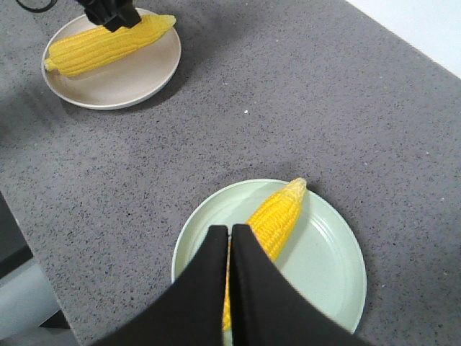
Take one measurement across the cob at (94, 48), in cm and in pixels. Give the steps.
Actual size ≈ 19.4 cm
Edges: (45, 65), (175, 21)
Size in the image = √((175 − 45)² + (65 − 21)²) = 137 px
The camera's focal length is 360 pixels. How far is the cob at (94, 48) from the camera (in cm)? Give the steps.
Depth = focal length × actual size ÷ size in the image = 360 × 19.4 ÷ 137 = 51.0 cm
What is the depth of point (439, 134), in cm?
47.7
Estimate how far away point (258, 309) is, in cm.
7.0
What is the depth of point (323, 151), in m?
0.464
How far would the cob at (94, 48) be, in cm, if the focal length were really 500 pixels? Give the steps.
Depth = focal length × actual size ÷ size in the image = 500 × 19.4 ÷ 137 = 70.8 cm
